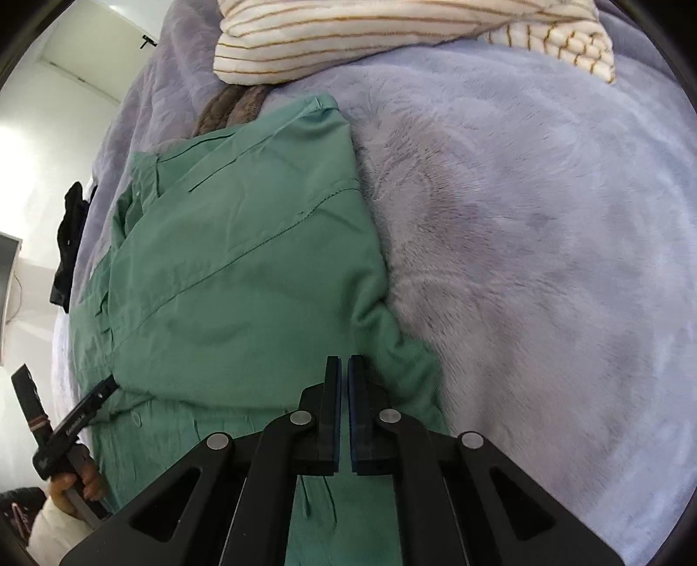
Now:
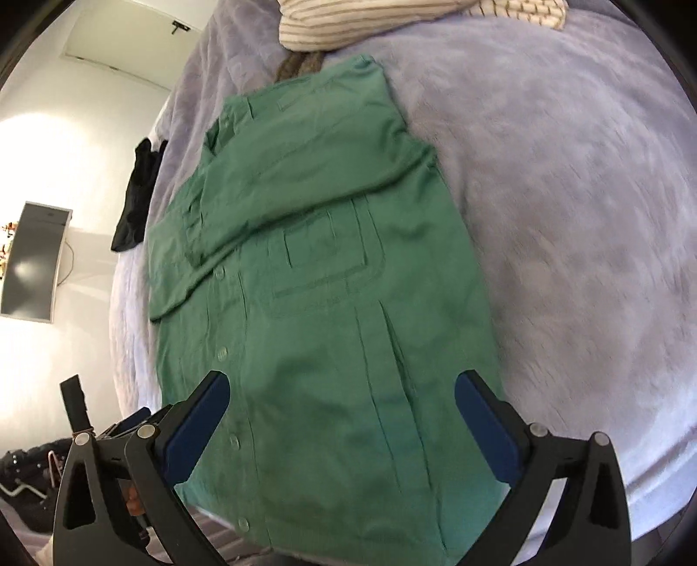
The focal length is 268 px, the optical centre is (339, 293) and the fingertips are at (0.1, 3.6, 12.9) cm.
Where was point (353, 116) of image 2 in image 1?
[292, 234]
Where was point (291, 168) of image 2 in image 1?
[191, 318]
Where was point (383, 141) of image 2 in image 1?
[346, 311]
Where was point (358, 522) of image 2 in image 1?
out of view
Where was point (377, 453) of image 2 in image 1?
out of view
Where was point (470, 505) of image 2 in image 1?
out of view
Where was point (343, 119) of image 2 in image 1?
[274, 237]
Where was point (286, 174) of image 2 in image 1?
[187, 326]
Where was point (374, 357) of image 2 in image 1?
out of view
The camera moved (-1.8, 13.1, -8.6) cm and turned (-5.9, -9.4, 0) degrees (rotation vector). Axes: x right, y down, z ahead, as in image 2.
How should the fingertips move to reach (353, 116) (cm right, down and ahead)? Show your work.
Same point in image 1: (292, 234)
Lens distortion: too large to triangulate
Estimated depth ≈ 22.9 cm
Right of the camera ≈ 1.5 cm
Down from the camera ≈ -18.0 cm
From the fingertips = (right, down, depth) - fingertips = (1.5, -18.0, 22.9) - (0.1, 3.6, 12.9) = (1.4, -21.6, 10.0) cm
Between the fingers? no
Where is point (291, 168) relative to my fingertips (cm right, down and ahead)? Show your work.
Same point in image 1: (191, 318)
Lens distortion: too large to triangulate
Estimated depth ≈ 25.6 cm
Right of the camera ≈ -5.1 cm
Down from the camera ≈ -13.1 cm
From the fingertips = (right, down, depth) - fingertips = (-5.1, -13.1, 25.6) - (0.1, 3.6, 12.9) = (-5.2, -16.7, 12.7) cm
Between the fingers? no
